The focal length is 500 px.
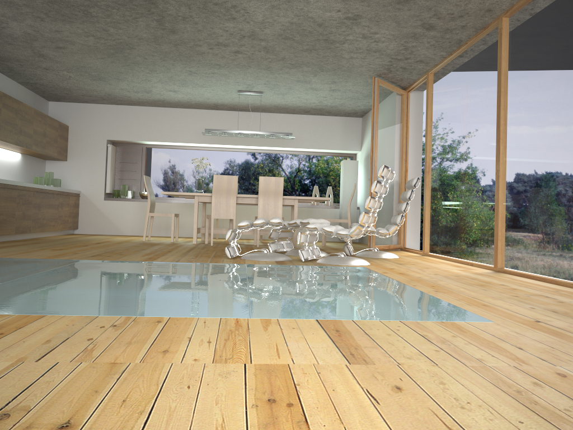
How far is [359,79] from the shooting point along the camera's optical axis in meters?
7.12

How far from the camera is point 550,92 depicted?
397 cm

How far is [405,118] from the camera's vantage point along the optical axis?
7.53m

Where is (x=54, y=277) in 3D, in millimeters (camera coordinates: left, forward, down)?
(1511, 3231, 503)

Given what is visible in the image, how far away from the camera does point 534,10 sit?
13.9 ft

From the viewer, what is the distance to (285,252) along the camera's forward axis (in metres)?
6.27

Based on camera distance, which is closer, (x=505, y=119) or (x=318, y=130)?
(x=505, y=119)

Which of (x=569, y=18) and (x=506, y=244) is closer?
(x=569, y=18)

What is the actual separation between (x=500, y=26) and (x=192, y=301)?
4031 mm

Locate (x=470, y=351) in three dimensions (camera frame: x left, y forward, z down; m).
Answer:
(-0.64, 1.72, 0.53)

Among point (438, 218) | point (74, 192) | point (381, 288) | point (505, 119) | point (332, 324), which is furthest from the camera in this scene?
point (74, 192)

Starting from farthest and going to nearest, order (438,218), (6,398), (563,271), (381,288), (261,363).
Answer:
(438,218) → (563,271) → (381,288) → (261,363) → (6,398)

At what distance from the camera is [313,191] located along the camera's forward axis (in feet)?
32.0

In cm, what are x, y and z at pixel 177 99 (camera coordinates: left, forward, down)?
(192, 874, -177)

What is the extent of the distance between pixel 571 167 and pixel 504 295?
4.15 ft

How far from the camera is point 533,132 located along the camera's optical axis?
165 inches

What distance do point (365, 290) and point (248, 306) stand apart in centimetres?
95

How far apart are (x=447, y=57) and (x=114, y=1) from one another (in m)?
3.82

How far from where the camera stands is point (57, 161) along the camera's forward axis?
9243 mm

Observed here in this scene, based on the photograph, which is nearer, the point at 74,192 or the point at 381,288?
the point at 381,288

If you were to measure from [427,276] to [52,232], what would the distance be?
257 inches

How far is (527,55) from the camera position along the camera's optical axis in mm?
4326

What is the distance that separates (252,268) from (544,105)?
2752mm
